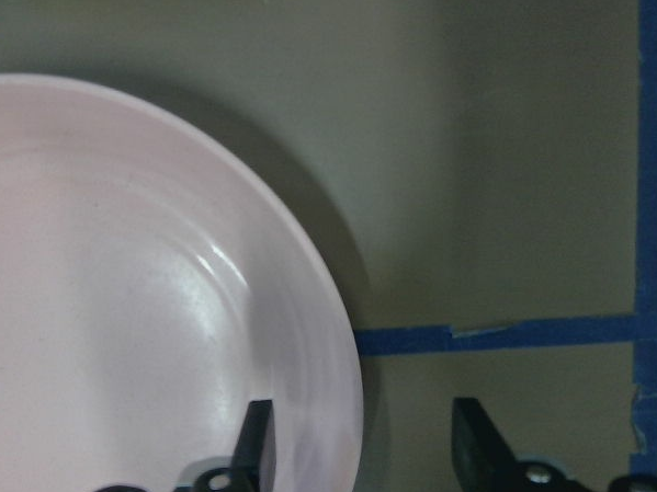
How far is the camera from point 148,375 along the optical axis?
18.1cm

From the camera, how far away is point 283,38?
0.532ft

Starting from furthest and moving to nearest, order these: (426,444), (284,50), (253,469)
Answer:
(426,444)
(284,50)
(253,469)

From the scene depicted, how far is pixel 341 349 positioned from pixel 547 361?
7.2 cm

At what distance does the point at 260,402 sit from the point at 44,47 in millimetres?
136

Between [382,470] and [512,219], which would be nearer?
[512,219]

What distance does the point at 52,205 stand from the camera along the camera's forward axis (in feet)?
0.568

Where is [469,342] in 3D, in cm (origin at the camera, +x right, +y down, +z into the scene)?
(4.9, 3.3, 17.7)

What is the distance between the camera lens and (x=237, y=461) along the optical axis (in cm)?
11.9

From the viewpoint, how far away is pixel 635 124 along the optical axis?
160 millimetres

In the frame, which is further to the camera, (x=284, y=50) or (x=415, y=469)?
(x=415, y=469)

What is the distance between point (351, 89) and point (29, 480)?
0.190 metres

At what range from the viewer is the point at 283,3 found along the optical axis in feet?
0.525

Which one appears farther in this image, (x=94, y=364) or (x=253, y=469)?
(x=94, y=364)

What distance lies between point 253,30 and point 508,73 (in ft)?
0.268

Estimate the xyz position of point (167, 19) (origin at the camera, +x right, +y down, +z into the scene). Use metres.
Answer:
(-0.052, -0.073, 0.163)

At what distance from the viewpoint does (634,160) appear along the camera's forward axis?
0.532ft

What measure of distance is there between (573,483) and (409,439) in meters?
0.083

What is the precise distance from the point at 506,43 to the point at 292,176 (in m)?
0.079

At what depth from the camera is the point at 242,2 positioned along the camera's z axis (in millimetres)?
161

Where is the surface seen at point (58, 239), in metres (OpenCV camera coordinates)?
(-0.093, -0.002, 0.175)

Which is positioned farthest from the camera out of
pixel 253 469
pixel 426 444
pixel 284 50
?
pixel 426 444

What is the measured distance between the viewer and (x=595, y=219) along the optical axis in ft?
0.546
